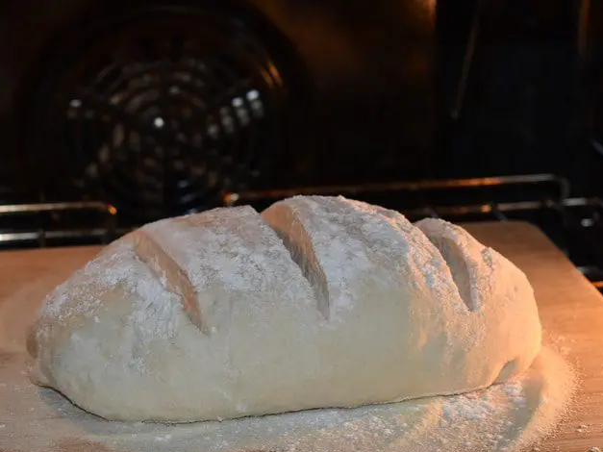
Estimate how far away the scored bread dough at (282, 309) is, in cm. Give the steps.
Opposite edges: (27, 341), (534, 290)
Physical span ~ 25.5 cm
Span in pixels = sqrt((534 - 27)**2 + (341 - 290)**2) = 510 px
Focal length ~ 1600 px
Distance = focal length * physical span / span in pixels = 1600 * 25.5 / 510 = 80.0 cm
